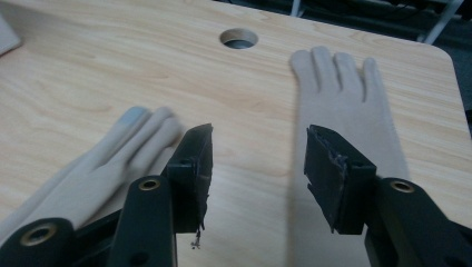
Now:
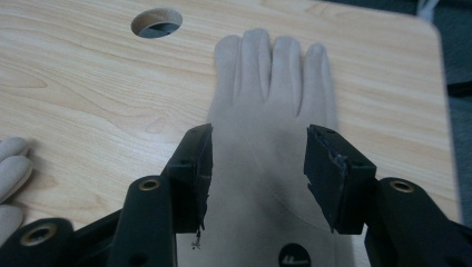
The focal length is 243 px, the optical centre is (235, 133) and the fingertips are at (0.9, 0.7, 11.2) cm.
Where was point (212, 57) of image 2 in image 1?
[287, 64]
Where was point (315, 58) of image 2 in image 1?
[370, 66]
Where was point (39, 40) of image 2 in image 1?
[151, 46]
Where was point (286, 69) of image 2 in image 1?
[350, 73]
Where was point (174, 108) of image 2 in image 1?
[267, 96]
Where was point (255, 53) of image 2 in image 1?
[325, 62]
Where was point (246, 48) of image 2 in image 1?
[318, 57]
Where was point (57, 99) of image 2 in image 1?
[178, 86]
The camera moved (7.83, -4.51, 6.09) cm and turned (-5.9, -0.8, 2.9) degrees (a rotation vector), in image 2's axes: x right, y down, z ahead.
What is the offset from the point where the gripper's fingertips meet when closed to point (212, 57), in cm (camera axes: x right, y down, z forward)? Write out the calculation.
Match in image 1: (287, 64)
Lens distortion: small
Corrected for the turn = (287, 64) rotated by (5.9, 0.8, -2.9) degrees = (288, 33)
Disparity in x = 288 − 212 = 76 px
Pixels from centre = 288 − 235 = 53 px
Depth = (focal length × move right − pixels from centre × move ahead) ÷ disparity = (243 × 7.83 − 53 × 6.09) ÷ 76 = (1902.69 − 322.77) ÷ 76 = 1579.92 ÷ 76 = 20.8 cm
Right of the camera = (x − centre x) × depth ÷ focal length = (212 − 235) × 20.8 ÷ 243 = -2.0 cm
Down from the camera = (y − centre y) × depth ÷ focal length = (57 − 133) × 20.8 ÷ 243 = -6.5 cm
Offset = (right, down, depth) − fingertips = (-2.0, -6.5, 20.8) − (0.9, 0.7, 11.2) = (-2.9, -7.2, 9.6) cm
Would closing now pinch that exact spot? no
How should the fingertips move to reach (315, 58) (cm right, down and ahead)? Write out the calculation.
Match in image 1: (370, 66)
Lens distortion: small
Corrected for the turn = (370, 66) rotated by (5.9, 0.8, -2.9) degrees = (375, 30)
Disparity in x = 375 − 315 = 60 px
Pixels from centre = 375 − 235 = 140 px
Depth = (focal length × move right − pixels from centre × move ahead) ÷ disparity = (243 × 7.83 − 140 × 6.09) ÷ 60 = (1902.69 − 852.6) ÷ 60 = 1050.09 ÷ 60 = 17.5 cm
Right of the camera = (x − centre x) × depth ÷ focal length = (315 − 235) × 17.5 ÷ 243 = 5.8 cm
Down from the camera = (y − centre y) × depth ÷ focal length = (58 − 133) × 17.5 ÷ 243 = -5.4 cm
Offset = (right, down, depth) − fingertips = (5.8, -5.4, 17.5) − (0.9, 0.7, 11.2) = (4.9, -6.1, 6.3) cm
Would closing now pinch that exact spot? no
